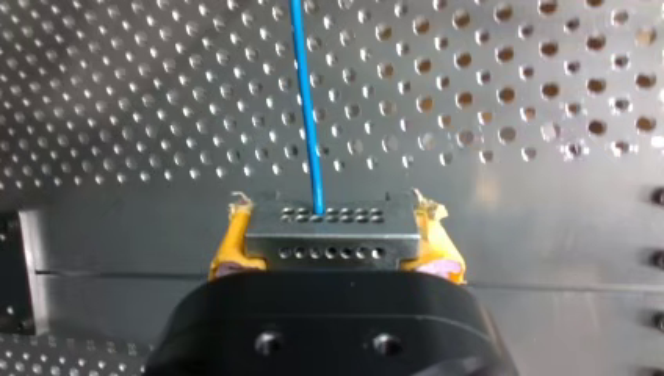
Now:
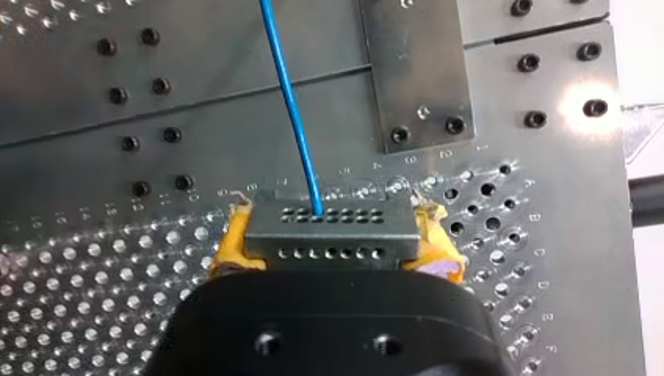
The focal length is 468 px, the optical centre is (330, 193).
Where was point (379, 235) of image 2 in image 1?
moved
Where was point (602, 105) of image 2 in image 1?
out of view
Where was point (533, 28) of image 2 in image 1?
out of view
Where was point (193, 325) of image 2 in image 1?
on the gripper
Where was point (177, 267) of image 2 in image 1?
out of view
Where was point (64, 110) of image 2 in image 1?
[564, 261]
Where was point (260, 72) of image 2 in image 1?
out of view
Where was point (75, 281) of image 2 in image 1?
out of view
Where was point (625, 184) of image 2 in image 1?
out of view
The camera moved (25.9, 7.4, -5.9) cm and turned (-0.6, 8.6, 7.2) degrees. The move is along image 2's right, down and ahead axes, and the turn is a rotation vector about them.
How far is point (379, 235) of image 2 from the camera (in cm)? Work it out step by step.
Same point in image 1: it moved, so can't triangulate
Depth by eye ≈ 11.6 cm
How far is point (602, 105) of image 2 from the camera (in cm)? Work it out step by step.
Same point in image 1: out of view, so can't triangulate
Depth by eye ≈ 25.0 cm
